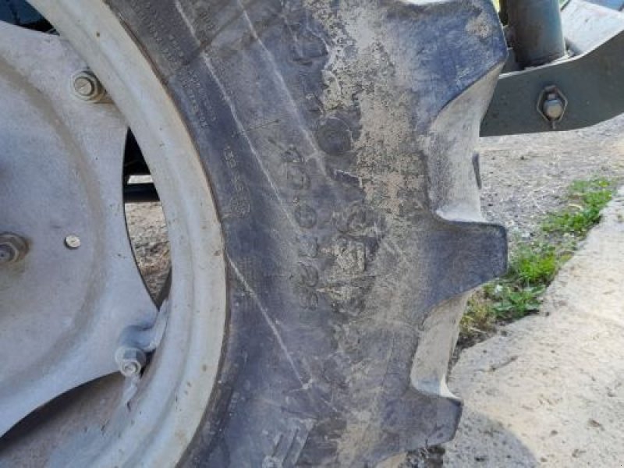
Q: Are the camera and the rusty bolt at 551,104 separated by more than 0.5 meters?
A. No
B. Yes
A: B
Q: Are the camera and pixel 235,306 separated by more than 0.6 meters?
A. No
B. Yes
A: B
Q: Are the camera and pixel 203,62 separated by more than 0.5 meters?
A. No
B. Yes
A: B
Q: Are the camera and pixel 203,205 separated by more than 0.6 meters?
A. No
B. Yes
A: B
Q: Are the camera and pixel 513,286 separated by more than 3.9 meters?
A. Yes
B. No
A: B
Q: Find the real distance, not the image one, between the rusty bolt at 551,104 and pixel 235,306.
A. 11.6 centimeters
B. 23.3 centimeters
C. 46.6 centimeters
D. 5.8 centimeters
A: C
